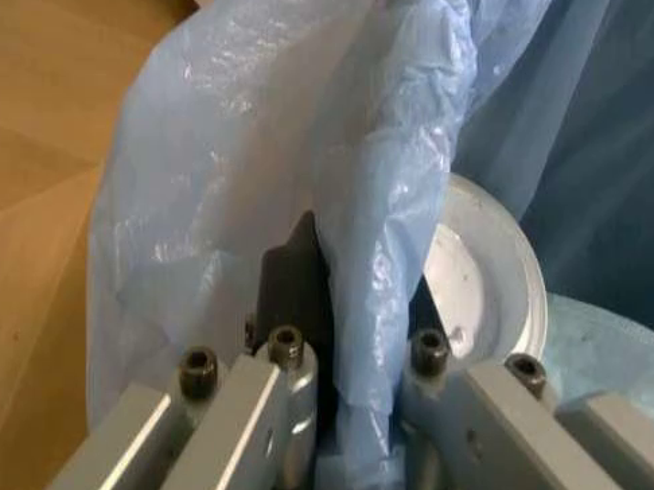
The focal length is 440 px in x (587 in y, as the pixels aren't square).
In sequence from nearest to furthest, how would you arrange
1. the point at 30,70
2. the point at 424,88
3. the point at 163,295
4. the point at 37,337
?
the point at 424,88 < the point at 163,295 < the point at 37,337 < the point at 30,70

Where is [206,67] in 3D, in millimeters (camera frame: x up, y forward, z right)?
(49, 158, -45)

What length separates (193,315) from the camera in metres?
0.146

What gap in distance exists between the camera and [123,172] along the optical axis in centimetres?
14.8

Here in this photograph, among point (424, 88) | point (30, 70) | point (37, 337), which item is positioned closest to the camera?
point (424, 88)

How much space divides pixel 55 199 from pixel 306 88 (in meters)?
0.380

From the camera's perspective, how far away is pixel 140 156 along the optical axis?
0.150 m

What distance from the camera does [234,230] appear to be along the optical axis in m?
0.156

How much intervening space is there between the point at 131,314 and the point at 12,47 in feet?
1.567

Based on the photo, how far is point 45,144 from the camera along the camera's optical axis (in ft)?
1.456

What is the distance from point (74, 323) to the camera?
0.393m

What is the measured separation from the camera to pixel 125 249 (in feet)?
0.484

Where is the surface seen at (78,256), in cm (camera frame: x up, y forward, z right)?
(-0.8, 41.4, -24.7)

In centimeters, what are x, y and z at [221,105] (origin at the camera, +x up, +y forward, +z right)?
(3.9, 16.0, -4.0)

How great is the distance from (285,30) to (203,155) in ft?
0.155

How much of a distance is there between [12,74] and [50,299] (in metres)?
0.215

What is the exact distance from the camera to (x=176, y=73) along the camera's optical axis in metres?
0.154

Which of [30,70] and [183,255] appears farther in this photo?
[30,70]

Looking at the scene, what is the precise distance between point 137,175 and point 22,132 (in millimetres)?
399

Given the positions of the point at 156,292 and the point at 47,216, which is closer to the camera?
the point at 156,292

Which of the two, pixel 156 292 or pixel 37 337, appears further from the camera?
pixel 37 337

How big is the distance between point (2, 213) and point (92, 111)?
0.406ft

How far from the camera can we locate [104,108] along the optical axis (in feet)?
1.555
